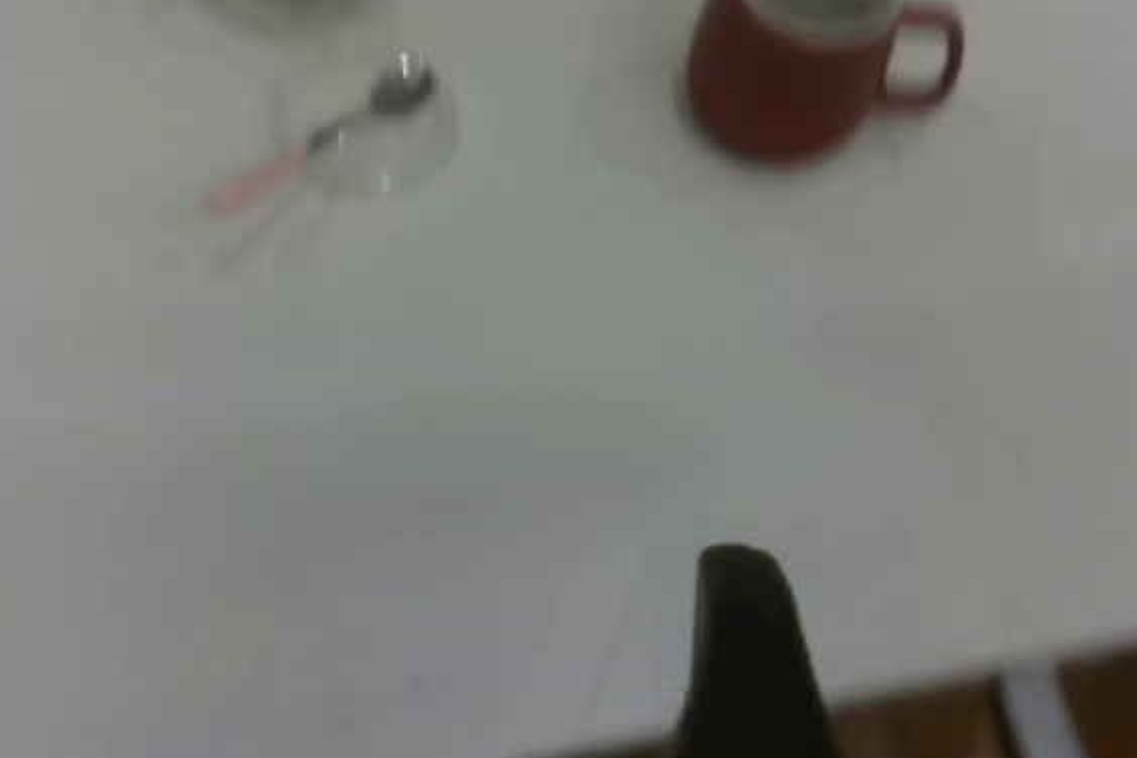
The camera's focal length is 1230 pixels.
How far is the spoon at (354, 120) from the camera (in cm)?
62.5
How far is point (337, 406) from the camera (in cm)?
52.5
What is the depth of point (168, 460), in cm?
50.5
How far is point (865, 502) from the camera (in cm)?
53.0
